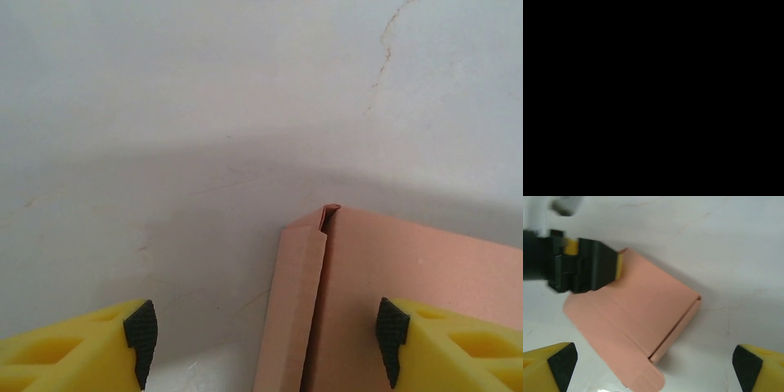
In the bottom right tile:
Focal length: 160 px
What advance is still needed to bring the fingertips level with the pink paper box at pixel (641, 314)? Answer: 10.3 cm
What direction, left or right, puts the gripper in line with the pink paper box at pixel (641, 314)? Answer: left
